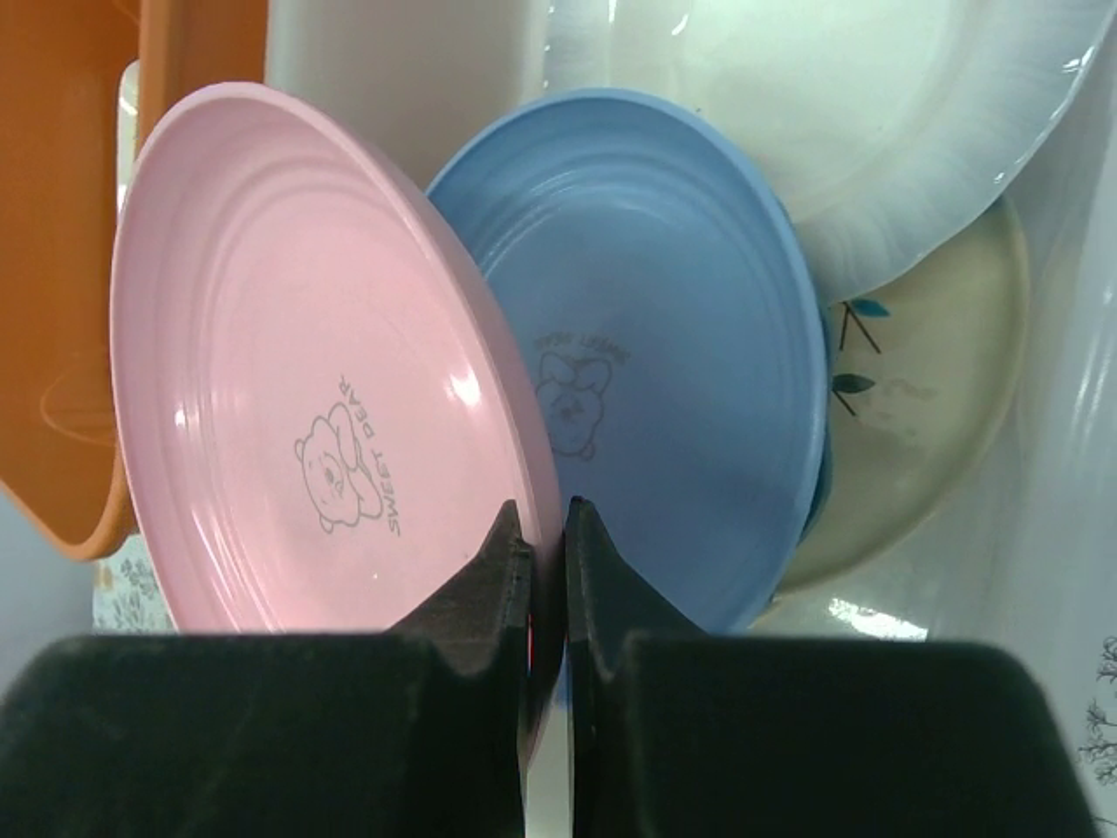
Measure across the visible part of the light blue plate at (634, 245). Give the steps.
Real size ≈ 15.8 cm
Edges: (558, 96), (777, 582)
Size in the image = √((777 − 558)² + (582 − 96)²) = 533 px
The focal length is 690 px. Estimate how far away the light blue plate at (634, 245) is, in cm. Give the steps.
Distance = focal length × real size / size in the image = 690 × 15.8 / 533 = 20.5 cm
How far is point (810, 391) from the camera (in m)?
0.165
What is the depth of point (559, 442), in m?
0.244
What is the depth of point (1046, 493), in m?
0.231
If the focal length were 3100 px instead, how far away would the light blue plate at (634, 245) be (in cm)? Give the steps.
Distance = focal length × real size / size in the image = 3100 × 15.8 / 533 = 91.9 cm
